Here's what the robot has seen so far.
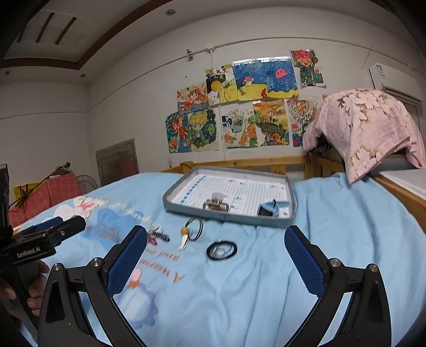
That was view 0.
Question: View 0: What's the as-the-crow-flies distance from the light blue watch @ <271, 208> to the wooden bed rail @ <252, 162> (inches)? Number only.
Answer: 35.5

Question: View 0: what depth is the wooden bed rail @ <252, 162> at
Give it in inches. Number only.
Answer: 48.0

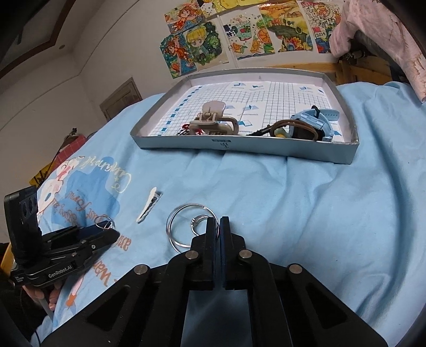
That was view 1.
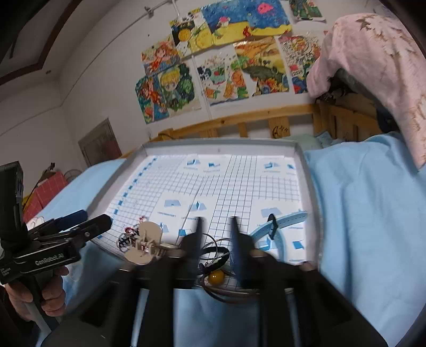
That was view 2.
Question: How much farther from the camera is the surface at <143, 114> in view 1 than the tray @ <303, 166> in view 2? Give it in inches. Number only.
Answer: 4.4

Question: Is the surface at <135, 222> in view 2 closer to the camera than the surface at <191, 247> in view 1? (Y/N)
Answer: N

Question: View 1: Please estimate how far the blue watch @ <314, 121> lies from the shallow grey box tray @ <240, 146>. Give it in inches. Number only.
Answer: 3.6

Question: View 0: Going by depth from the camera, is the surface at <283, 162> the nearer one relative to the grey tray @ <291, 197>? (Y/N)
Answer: N

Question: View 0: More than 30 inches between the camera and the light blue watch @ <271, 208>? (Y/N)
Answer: N

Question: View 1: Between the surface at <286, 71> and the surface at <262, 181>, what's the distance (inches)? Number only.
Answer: 11.5

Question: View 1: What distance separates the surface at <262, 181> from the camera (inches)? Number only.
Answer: 6.1

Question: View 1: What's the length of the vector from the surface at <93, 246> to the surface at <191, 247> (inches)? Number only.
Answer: 5.4

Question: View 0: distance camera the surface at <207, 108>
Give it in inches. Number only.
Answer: 50.2

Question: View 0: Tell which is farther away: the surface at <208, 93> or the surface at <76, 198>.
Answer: surface at <208, 93>

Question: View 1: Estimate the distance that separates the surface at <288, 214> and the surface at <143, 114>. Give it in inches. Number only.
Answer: 14.2

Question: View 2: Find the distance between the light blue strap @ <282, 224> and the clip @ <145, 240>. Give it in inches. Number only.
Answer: 6.0

